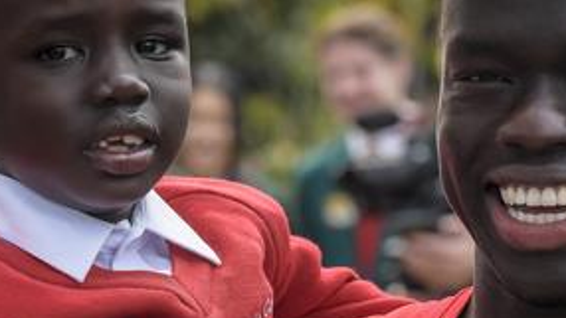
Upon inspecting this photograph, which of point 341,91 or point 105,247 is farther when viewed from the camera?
point 341,91

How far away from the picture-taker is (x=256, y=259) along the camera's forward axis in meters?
2.74

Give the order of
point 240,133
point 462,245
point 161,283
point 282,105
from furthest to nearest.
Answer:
point 282,105 → point 240,133 → point 462,245 → point 161,283

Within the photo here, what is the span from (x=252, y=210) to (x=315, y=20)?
34.3 ft

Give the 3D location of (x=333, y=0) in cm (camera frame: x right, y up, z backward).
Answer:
(36, 113, -1348)

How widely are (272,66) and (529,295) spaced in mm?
10460

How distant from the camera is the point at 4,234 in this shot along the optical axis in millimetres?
2541

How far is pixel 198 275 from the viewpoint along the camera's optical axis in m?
2.65

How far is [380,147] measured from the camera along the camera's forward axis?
22.0 feet

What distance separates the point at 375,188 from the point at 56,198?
3348 millimetres

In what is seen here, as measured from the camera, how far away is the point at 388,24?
25.5 ft

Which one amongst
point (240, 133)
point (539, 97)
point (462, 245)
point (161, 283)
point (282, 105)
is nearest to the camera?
point (539, 97)

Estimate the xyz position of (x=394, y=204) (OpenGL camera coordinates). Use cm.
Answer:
(35, -14, -585)

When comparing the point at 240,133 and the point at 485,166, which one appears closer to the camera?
the point at 485,166

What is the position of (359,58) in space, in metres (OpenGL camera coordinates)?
(0.31, 0.41, -7.72)

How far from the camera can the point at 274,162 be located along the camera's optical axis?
443 inches

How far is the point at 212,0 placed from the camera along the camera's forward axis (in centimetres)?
1175

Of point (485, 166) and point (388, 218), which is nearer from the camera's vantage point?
point (485, 166)

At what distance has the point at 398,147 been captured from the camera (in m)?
6.54

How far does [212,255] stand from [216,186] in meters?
0.23

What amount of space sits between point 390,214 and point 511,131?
12.3 ft

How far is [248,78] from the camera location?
41.3 feet

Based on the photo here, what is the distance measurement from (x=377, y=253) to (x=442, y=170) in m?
4.00
